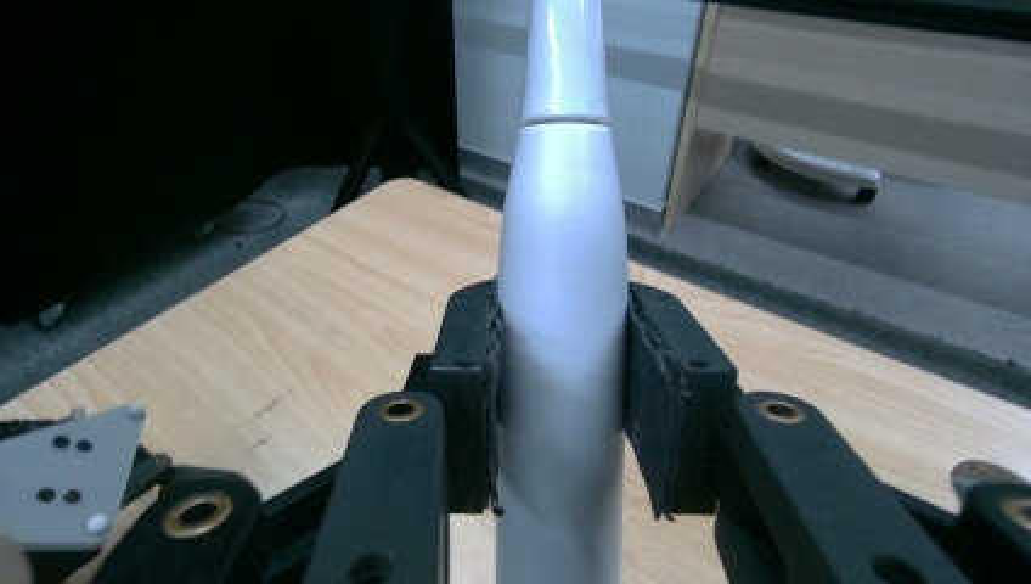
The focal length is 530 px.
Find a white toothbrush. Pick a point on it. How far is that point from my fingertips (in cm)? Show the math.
Where the fingertips would meet: at (556, 322), depth: about 11.2 cm
White toothbrush: at (560, 302), depth: about 8.8 cm
Forward = object depth - fingertip depth = 8.8 - 11.2 = -2.4 cm
Right of the fingertips: about -0.1 cm
Down from the fingertips: about -0.5 cm
Distance = sqrt(forward^2 + right^2 + down^2) = sqrt((-2.4)^2 + (-0.1)^2 + (-0.5)^2) = 2.5 cm
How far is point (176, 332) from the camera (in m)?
0.407
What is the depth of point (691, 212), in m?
1.545
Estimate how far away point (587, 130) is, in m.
0.088
